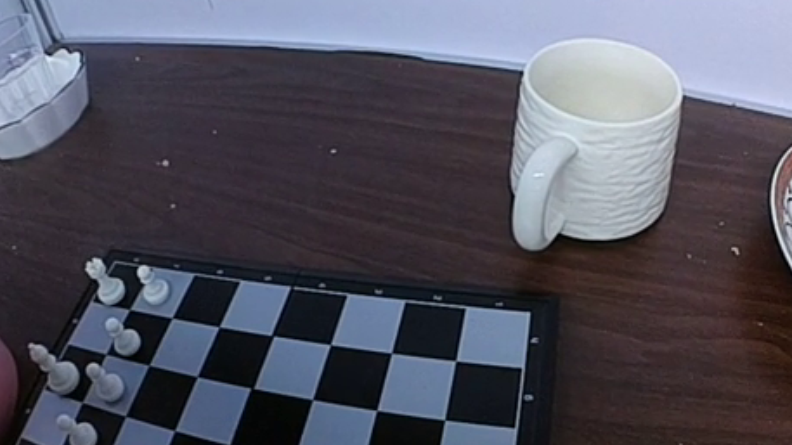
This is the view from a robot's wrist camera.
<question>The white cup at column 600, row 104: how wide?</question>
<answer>Close to 3.6 inches.</answer>
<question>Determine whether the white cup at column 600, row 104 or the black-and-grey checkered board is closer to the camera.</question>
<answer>The black-and-grey checkered board is in front.</answer>
